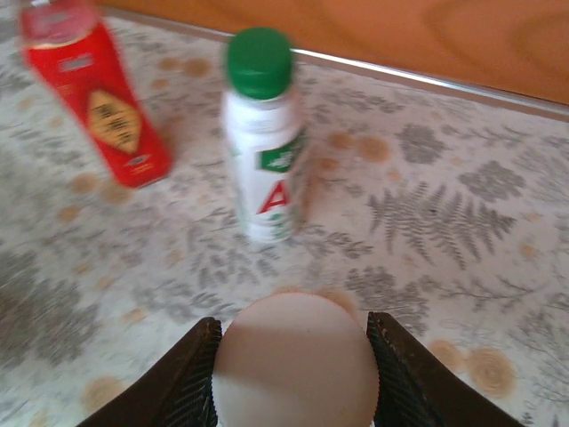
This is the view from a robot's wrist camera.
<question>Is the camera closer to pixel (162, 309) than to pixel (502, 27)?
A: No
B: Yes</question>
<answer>B</answer>
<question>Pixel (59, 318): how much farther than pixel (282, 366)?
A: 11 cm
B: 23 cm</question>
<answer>B</answer>
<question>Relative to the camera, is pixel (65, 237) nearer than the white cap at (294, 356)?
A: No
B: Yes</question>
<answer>A</answer>
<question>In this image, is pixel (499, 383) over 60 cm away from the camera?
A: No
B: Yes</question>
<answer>A</answer>
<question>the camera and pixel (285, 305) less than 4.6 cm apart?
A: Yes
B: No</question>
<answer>B</answer>
